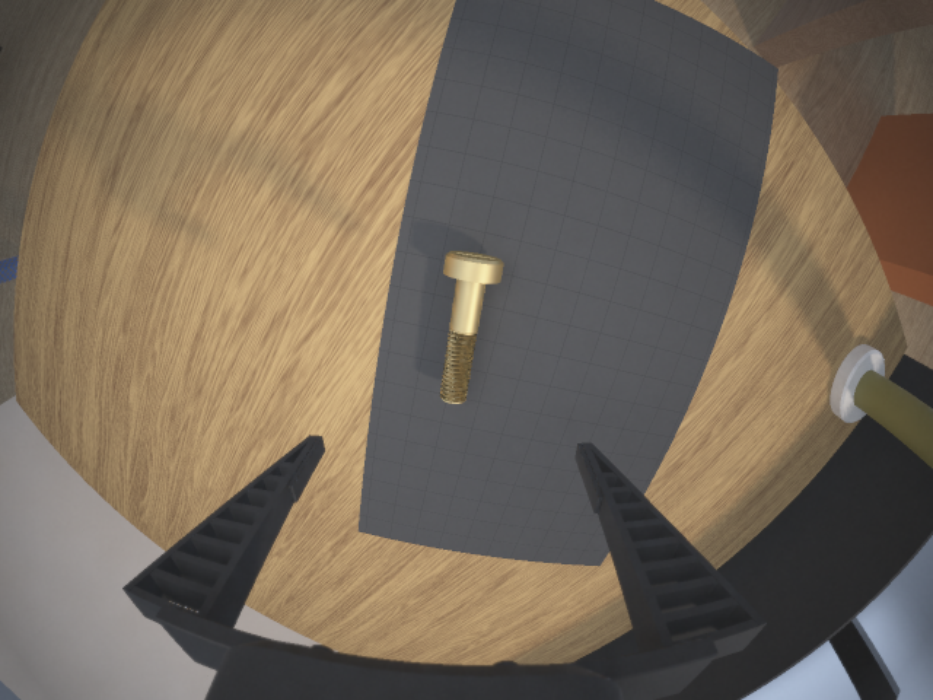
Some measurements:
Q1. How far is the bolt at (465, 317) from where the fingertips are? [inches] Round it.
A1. about 4 in

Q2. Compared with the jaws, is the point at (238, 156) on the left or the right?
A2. left

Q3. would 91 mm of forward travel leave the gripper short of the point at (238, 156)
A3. yes

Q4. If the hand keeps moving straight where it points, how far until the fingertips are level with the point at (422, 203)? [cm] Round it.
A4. about 14 cm

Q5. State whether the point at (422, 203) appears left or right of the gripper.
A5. left

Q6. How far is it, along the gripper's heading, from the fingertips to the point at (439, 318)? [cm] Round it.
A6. about 14 cm

